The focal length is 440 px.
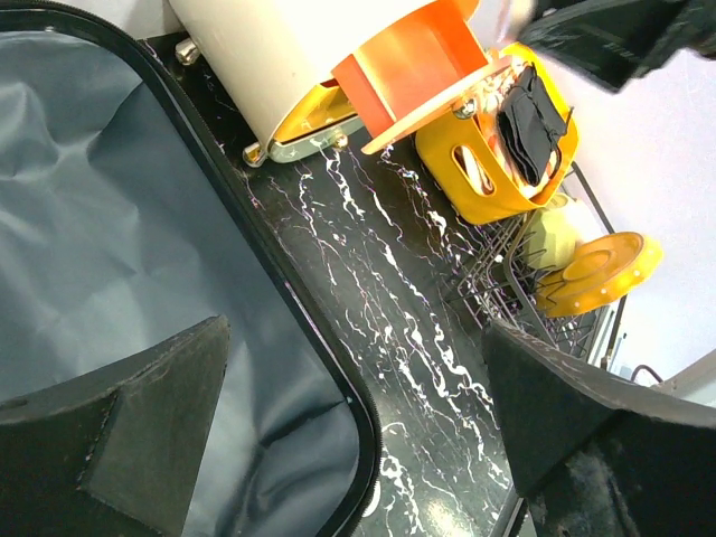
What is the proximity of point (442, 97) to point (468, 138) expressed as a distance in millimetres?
278

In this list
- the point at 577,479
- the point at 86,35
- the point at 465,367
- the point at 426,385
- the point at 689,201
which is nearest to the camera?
the point at 577,479

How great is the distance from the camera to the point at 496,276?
70.4cm

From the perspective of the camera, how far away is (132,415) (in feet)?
0.285

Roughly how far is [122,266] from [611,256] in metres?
0.644

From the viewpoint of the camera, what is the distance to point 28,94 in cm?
31.4

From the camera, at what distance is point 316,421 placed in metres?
0.374

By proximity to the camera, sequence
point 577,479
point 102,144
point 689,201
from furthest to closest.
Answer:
point 689,201 > point 102,144 > point 577,479

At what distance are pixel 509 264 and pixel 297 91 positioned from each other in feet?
1.446

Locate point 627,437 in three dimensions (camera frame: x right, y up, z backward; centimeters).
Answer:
(4.3, -2.7, -7.0)

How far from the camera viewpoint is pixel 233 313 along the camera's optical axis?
37.9 cm

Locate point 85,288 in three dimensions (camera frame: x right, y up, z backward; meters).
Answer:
(-0.211, -0.012, -0.333)

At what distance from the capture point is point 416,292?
0.585m

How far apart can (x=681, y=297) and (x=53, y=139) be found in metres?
1.017

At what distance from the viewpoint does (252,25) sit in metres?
0.338

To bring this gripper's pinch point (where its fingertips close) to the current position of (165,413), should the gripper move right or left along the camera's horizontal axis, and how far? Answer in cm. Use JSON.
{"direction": "left", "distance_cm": 4.3}

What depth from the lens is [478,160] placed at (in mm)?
594

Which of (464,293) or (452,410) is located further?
(464,293)

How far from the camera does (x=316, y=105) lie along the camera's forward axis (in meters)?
0.361

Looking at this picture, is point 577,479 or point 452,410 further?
point 452,410

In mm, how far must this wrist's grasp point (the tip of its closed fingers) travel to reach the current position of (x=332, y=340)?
198

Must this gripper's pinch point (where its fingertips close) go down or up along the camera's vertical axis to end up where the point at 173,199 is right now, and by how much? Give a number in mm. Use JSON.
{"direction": "up", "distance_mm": 79}

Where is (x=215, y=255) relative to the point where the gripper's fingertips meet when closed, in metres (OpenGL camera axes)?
(-0.118, 0.033, -0.212)

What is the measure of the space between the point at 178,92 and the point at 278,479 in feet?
1.043

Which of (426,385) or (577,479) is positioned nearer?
(577,479)

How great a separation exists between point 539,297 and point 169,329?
0.550 m

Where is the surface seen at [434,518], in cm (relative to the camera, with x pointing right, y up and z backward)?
(8.7, -28.7, -50.4)
